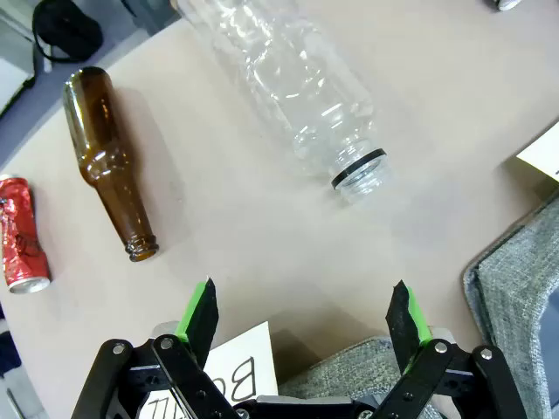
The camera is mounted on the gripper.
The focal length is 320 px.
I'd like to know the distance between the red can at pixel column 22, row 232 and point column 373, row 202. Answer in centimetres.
approximately 35.1 centimetres

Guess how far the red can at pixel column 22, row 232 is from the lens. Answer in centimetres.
approximately 26.1 centimetres

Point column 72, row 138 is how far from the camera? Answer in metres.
approximately 0.234 metres

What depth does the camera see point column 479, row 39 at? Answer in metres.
approximately 0.231 metres

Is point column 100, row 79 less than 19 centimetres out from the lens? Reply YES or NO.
NO

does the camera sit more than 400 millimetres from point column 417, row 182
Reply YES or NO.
NO

